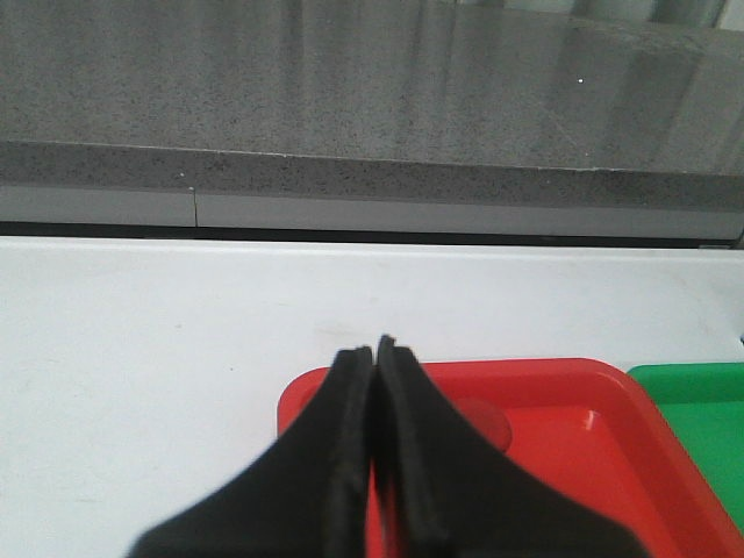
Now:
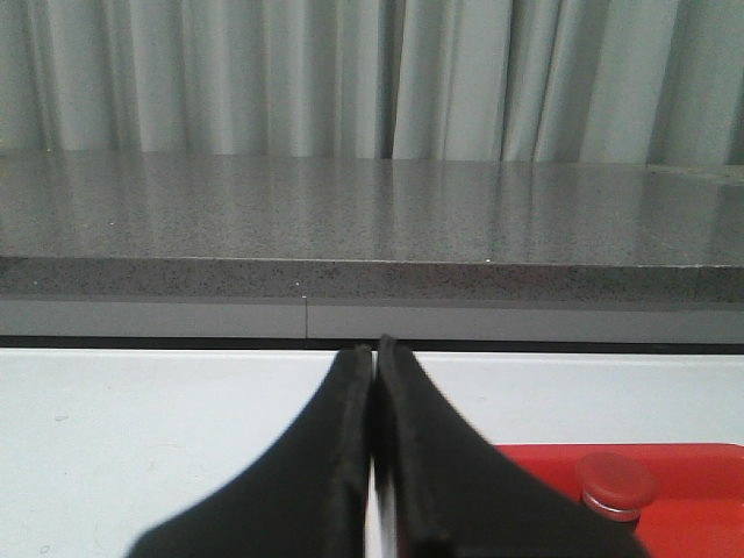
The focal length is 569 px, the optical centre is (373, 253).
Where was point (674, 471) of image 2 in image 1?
[535, 385]
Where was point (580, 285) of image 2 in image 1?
[480, 184]
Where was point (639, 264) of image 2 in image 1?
[540, 165]
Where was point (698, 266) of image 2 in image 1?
[594, 169]
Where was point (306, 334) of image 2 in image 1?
[194, 223]
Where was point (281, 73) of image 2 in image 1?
out of view
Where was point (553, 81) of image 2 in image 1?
out of view
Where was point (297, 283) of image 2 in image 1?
[181, 173]
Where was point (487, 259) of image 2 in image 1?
[390, 156]
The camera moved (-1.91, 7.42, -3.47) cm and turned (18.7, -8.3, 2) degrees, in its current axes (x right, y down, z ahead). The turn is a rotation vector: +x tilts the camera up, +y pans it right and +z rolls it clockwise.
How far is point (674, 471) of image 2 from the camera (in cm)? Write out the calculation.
In image 1: (535, 385)
Lens distortion: small
Without the rotation = (535, 385) rotated by (-18.7, 8.3, -2) degrees = (671, 612)
Shift in y = 612 - 471 = 141 px
Pixels from centre = 612 - 253 = 359 px
Depth = (focal length * move down - pixels from centre * move ahead) / shift = (569 * 7.42 - 359 * (-3.47)) / 141 = (4221.98 - (-1245.73)) / 141 = 5467.71 / 141 = 38.8 cm
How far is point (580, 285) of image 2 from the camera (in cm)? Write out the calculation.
In image 1: (480, 184)
Lens distortion: small
Without the rotation = (480, 184) rotated by (-18.7, 8.3, -2) degrees = (572, 368)
Shift in y = 368 - 285 = 83 px
Pixels from centre = 368 - 253 = 115 px
Depth = (focal length * move down - pixels from centre * move ahead) / shift = (569 * 7.42 - 115 * (-3.47)) / 83 = (4221.98 - (-399.05)) / 83 = 4621.03 / 83 = 55.7 cm
